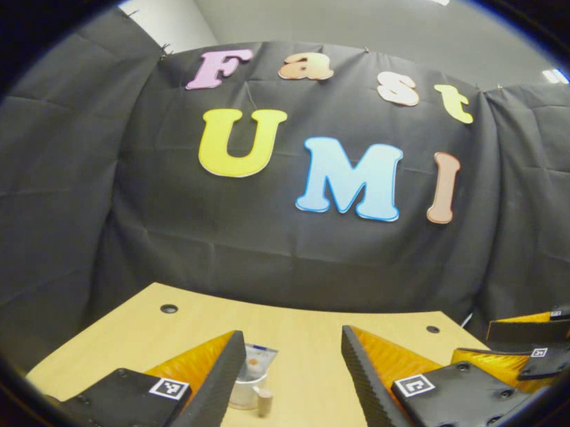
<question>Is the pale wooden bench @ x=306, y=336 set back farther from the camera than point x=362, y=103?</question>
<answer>no</answer>
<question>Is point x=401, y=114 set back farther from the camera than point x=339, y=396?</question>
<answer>yes</answer>
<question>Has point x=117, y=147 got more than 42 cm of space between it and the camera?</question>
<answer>yes</answer>
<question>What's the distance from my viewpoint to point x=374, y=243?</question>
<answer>78.7 cm</answer>
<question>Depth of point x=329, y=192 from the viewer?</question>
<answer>80.9 cm</answer>
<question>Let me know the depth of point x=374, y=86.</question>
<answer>80.0 cm</answer>
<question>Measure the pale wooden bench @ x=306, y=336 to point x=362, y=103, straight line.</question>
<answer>102.2 cm</answer>
